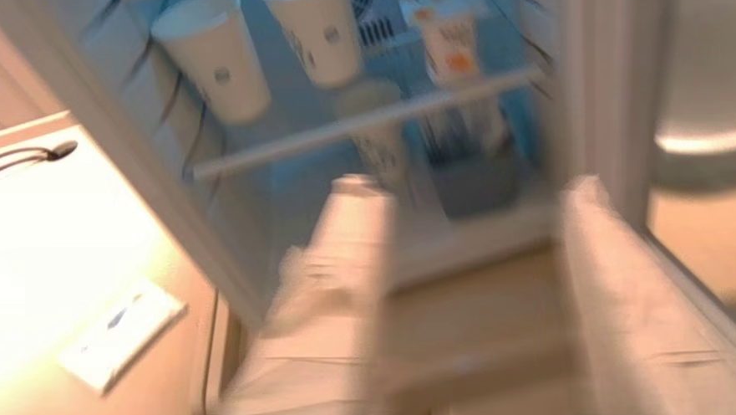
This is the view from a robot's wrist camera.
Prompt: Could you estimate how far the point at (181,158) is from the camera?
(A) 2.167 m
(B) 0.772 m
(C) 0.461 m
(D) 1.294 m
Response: (C)

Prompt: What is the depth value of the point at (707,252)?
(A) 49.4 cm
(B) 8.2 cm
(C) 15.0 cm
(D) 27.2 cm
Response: (A)

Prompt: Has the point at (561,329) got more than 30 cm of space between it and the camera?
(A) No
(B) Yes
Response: (B)

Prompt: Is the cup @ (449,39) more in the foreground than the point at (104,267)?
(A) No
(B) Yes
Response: (B)

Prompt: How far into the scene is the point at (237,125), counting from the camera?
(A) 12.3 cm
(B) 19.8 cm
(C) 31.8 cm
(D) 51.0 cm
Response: (D)

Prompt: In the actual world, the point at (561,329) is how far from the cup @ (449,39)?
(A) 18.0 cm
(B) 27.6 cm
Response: (B)

